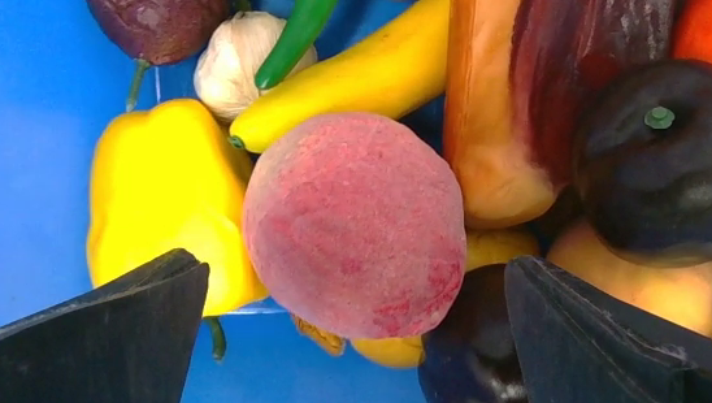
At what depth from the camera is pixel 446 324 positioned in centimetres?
18.0

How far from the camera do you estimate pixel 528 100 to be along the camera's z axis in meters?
0.195

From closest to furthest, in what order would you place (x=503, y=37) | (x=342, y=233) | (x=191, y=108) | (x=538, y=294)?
(x=538, y=294), (x=342, y=233), (x=503, y=37), (x=191, y=108)

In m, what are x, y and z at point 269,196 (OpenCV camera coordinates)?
(-0.026, -0.001, 0.173)

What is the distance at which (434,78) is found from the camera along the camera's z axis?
0.212 m

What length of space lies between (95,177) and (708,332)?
0.226 meters

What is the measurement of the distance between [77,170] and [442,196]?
132mm

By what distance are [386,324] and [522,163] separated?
0.251 feet

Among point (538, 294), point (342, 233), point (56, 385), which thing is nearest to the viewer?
point (56, 385)

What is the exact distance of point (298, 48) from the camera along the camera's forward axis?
19.4cm

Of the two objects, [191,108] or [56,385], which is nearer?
[56,385]

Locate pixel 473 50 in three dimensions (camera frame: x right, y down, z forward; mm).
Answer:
(40, -51, 188)

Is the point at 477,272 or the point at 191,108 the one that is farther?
the point at 191,108

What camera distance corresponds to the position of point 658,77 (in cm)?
16.5

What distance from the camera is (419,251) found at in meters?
0.164

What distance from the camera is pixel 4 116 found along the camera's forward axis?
167mm

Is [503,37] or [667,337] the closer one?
[667,337]

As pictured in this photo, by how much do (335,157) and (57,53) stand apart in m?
0.105

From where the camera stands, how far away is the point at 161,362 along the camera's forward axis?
0.388 ft

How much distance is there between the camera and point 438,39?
0.687 ft

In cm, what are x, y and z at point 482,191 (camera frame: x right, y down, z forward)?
(4.5, -0.3, 20.0)

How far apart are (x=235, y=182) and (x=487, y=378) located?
0.109 meters

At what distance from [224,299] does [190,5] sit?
106 millimetres
